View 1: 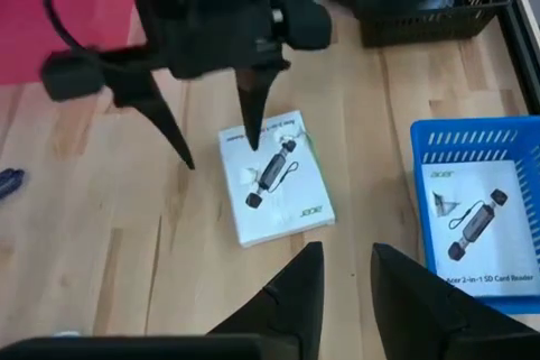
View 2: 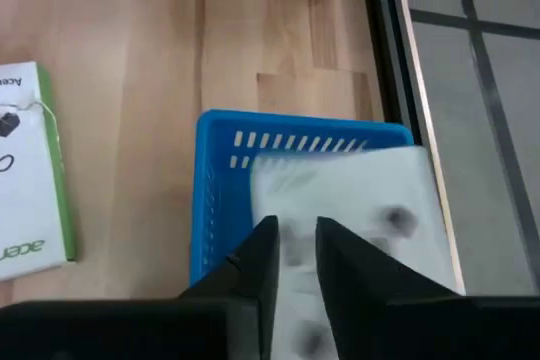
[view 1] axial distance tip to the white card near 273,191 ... 20.9 centimetres
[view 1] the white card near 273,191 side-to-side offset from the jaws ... left: 5.0 centimetres
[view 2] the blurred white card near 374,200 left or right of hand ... right
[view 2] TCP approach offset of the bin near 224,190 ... 8.6 centimetres
